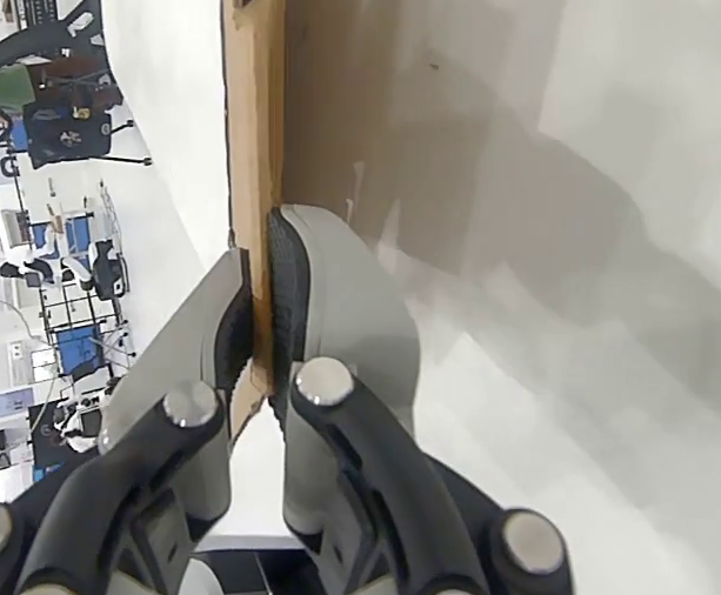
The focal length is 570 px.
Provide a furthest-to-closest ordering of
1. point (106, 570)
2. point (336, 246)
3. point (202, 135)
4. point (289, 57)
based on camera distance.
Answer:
point (202, 135)
point (289, 57)
point (336, 246)
point (106, 570)

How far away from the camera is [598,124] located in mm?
122

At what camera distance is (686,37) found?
0.10m

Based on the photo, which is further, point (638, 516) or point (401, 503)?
point (638, 516)

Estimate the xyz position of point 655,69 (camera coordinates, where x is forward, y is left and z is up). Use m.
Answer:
(0.110, -0.053, 0.041)

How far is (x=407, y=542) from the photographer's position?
0.07 metres

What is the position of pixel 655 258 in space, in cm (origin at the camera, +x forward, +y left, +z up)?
(11.9, -5.5, 0.8)

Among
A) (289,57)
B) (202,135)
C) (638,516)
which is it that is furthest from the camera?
(202,135)

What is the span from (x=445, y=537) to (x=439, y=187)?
0.366 ft

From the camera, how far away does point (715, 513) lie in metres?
0.12

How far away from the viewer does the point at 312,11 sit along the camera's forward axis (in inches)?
7.92

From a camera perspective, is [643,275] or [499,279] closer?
[643,275]

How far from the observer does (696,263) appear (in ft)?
0.37

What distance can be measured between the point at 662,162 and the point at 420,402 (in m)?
0.11

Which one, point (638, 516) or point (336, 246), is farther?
point (638, 516)

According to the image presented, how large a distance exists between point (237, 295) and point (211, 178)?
0.25 metres

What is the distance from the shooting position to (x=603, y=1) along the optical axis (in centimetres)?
11.5

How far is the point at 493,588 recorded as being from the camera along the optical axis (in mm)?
74

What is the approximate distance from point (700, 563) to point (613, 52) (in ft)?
0.33

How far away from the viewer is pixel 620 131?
119 millimetres

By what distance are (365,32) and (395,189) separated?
5.1 cm

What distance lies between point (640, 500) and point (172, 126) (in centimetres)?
36.1

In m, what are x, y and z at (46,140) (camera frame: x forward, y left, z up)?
(3.276, 1.947, 0.996)
